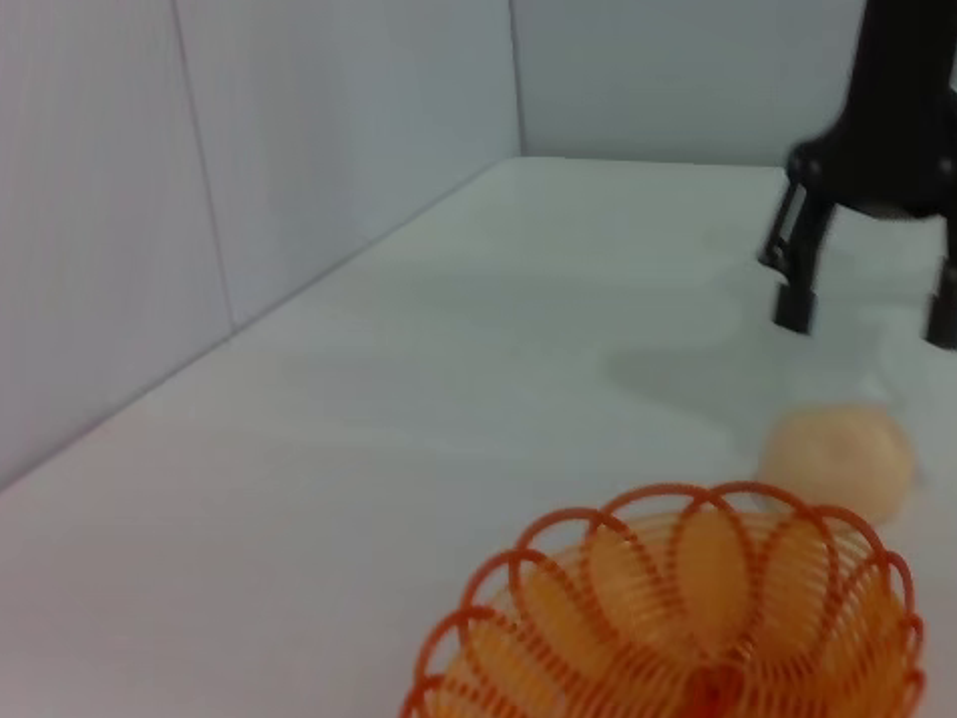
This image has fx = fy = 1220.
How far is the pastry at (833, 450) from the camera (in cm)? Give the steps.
Actual size ≈ 6.0 cm
Edges: (772, 427), (915, 481)
Apparent size = √((915 − 772)² + (481 − 427)²) = 153 px
Distance = focal length × actual size ÷ apparent size = 1220 × 6.0 ÷ 153 = 47.8 cm
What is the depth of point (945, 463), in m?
0.53
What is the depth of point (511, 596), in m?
0.37
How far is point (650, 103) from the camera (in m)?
0.95
